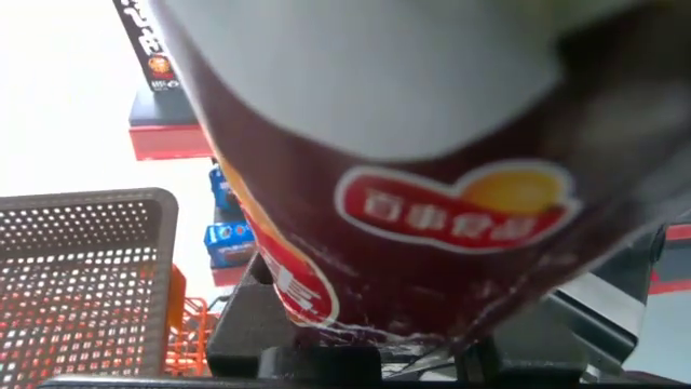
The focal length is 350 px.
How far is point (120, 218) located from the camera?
38.6cm

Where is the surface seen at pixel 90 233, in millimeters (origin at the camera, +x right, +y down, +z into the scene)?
(-291, 42, 392)

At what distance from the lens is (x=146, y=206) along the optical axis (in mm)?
375

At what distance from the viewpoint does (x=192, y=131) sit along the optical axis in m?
0.399

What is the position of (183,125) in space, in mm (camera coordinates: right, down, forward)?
(-187, -79, 397)

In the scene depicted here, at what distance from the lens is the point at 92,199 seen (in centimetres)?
37.1

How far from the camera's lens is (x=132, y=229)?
1.297ft

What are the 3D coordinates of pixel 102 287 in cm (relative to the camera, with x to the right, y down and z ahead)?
(-28.5, 10.6, 40.2)

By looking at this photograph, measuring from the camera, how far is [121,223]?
1.274 feet

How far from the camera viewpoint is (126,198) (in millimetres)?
373

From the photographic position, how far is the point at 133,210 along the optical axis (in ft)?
1.245

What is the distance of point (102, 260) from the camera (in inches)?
16.11
